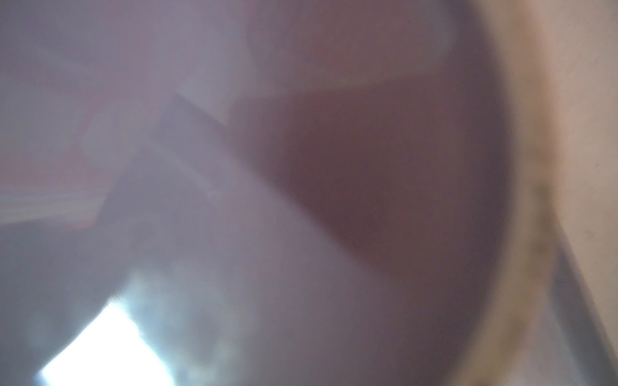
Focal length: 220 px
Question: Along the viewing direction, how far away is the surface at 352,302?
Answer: 10.5 cm

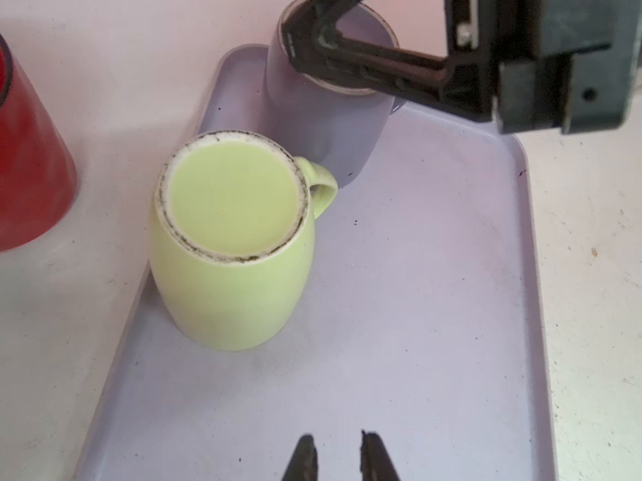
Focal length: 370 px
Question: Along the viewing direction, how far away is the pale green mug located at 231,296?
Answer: 15.2 cm

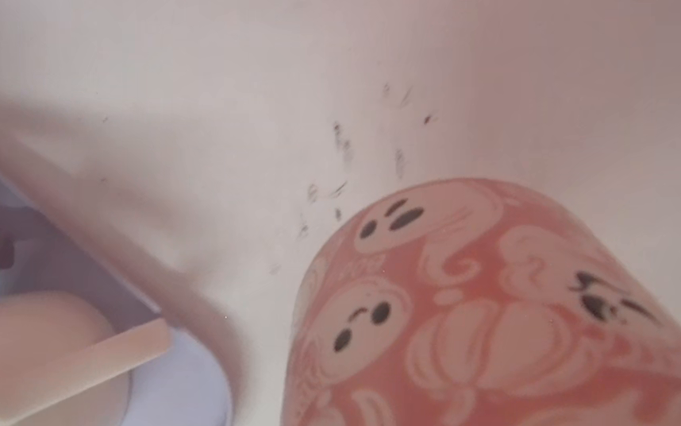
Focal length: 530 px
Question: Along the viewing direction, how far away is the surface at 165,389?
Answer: 23.9 cm

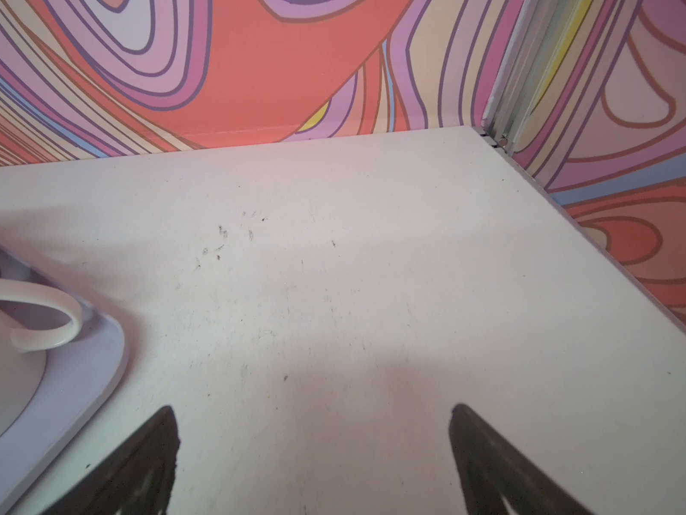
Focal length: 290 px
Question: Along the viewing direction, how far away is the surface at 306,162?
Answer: 33.1 cm

